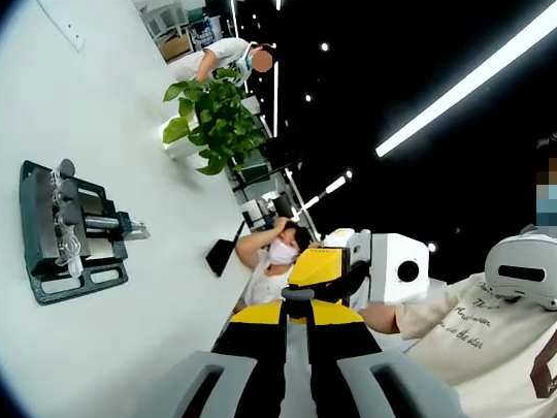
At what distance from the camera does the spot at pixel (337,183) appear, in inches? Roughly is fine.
Close to 192 inches.
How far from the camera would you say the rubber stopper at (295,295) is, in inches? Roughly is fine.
Depth: 4 inches.
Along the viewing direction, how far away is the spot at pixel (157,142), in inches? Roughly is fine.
Somewhere near 21 inches.
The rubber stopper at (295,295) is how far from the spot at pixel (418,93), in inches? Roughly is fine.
Somewhere around 128 inches.
